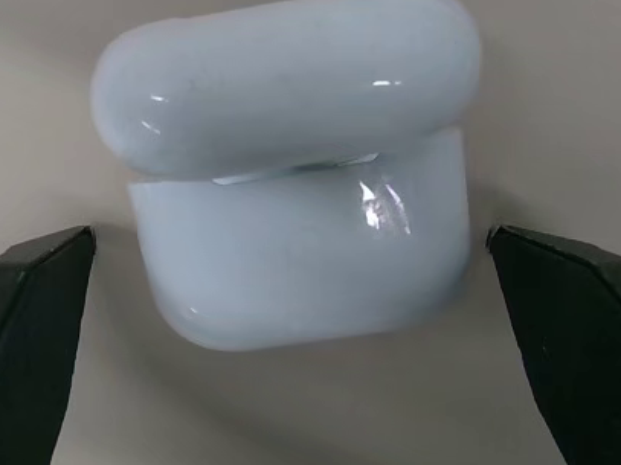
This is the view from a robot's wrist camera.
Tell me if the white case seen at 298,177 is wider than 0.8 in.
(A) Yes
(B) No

(A) Yes

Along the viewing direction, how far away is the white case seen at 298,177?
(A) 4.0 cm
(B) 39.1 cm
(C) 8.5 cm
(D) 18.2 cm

(C) 8.5 cm

